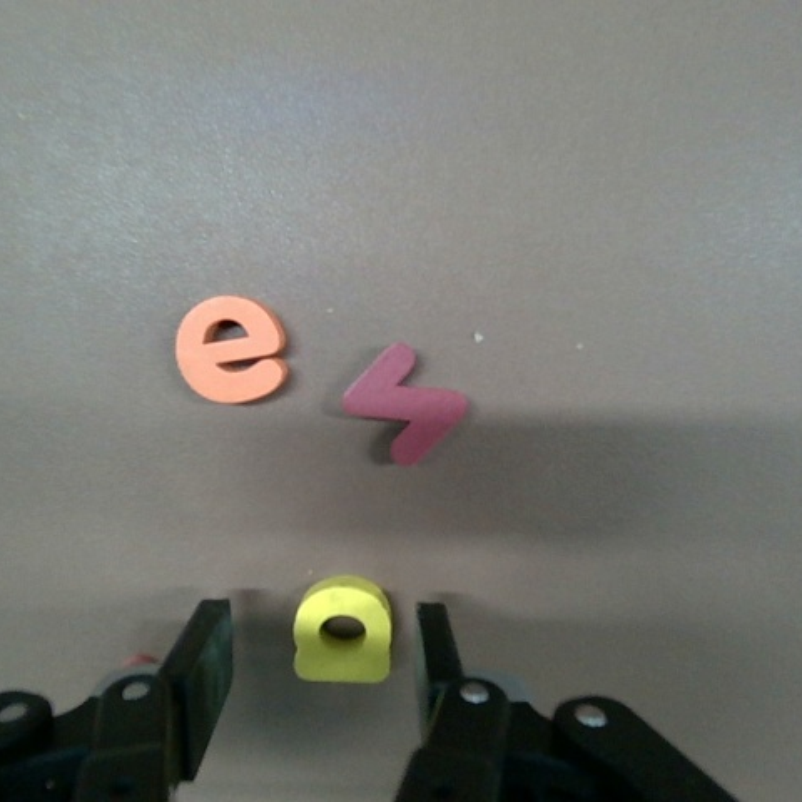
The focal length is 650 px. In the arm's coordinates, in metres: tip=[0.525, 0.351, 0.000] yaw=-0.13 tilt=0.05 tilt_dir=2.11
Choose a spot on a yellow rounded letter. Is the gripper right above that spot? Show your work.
Yellow rounded letter: pixel (341, 630)
Spot straight below the gripper: (325, 638)
Offset right in the picture: about 0.004 m
Offset up in the picture: about 0.000 m
Picture right, in the arm's axes = (cos(yaw), sin(yaw)) = (cos(-0.13), sin(-0.13)) = (0.992, -0.130)
Picture up, in the arm's axes = (-sin(yaw), cos(yaw)) = (0.130, 0.992)
Move = offset right * picture right + offset up * picture up = 0.004 * (0.992, -0.130) + 0.000 * (0.130, 0.992) = (0.004, -0.001) m
Goal = tip + move = (0.525, 0.351) + (0.004, -0.001) = (0.529, 0.350) m
Length of the move = sqrt(0.004^2 + (-0.001)^2) = 0.004 m
Lined up (within 0.02 m)? 0.004 < 0.02, so yes
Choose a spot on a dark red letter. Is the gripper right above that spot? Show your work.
Dark red letter: pixel (405, 403)
Spot straight below the gripper: (325, 638)
Offset right in the picture: about 0.020 m
Offset up in the picture: about 0.060 m
Picture right, in the arm's axes = (cos(yaw), sin(yaw)) = (cos(-0.13), sin(-0.13)) = (0.992, -0.130)
Picture up, in the arm's axes = (-sin(yaw), cos(yaw)) = (0.130, 0.992)
Move = offset right * picture right + offset up * picture up = 0.020 * (0.992, -0.130) + 0.060 * (0.130, 0.992) = (0.028, 0.057) m
Goal = tip + move = (0.525, 0.351) + (0.028, 0.057) = (0.553, 0.408) m
Length of the move = sqrt(0.028^2 + 0.057^2) = 0.064 m
Lined up (within 0.02 m)? 0.064 >= 0.02, so no
